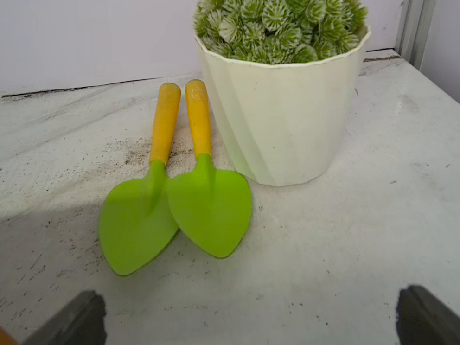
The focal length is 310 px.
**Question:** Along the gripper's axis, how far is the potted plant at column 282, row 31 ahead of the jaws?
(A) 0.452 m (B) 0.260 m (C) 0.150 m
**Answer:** (C)

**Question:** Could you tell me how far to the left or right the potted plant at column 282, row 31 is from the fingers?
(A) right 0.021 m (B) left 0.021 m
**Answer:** (A)

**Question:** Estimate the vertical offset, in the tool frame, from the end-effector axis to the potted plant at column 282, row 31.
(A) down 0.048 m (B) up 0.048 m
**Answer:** (B)

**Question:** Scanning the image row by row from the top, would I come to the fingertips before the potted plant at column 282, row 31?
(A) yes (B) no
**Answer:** (B)

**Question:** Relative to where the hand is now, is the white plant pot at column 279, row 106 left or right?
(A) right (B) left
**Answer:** (A)

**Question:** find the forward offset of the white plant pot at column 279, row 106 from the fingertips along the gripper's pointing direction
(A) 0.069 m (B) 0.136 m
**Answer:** (B)

